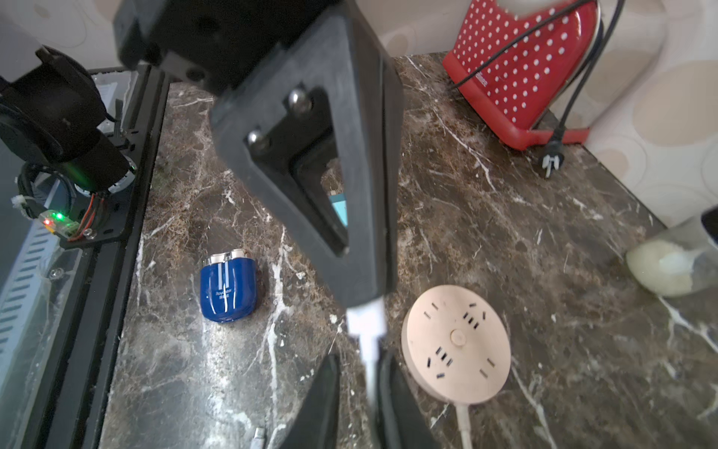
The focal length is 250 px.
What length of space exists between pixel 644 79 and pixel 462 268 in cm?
40.9

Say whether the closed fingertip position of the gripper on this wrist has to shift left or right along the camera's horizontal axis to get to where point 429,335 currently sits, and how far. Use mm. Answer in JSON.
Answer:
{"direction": "right", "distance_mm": 70}

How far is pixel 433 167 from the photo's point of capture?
0.406 meters

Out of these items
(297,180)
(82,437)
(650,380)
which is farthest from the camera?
(650,380)

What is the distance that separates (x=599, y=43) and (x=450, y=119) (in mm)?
206

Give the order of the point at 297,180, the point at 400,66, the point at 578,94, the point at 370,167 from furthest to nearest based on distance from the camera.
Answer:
the point at 400,66 > the point at 578,94 > the point at 297,180 > the point at 370,167

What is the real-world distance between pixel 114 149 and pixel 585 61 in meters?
0.625

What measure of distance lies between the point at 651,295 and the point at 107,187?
2.326ft

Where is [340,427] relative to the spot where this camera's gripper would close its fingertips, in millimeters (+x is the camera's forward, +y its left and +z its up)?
(135, 16, -124)

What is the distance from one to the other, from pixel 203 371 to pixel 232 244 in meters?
0.134

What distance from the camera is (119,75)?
496 mm

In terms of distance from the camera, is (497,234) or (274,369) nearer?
(274,369)

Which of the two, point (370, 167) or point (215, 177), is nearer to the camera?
point (370, 167)

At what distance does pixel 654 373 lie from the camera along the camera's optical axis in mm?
264

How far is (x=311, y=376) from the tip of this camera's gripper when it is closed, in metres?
0.186

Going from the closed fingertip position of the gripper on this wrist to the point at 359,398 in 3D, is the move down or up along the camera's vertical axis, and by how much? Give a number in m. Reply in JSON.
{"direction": "down", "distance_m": 0.107}

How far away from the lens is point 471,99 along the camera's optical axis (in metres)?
0.468

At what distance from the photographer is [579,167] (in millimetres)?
418

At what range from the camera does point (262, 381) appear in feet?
0.809

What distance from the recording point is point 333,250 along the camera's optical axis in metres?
0.084

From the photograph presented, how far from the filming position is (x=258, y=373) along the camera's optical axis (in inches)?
9.86

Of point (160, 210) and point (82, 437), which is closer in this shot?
point (82, 437)

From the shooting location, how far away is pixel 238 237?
0.327m

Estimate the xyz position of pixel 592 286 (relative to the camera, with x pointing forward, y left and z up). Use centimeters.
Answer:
(31.2, -29.2, -7.3)

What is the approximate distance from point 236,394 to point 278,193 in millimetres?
240

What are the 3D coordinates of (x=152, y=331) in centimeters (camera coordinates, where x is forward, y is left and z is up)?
(26.6, 21.9, -10.7)

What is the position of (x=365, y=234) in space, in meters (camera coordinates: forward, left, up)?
(0.076, -0.002, -0.003)
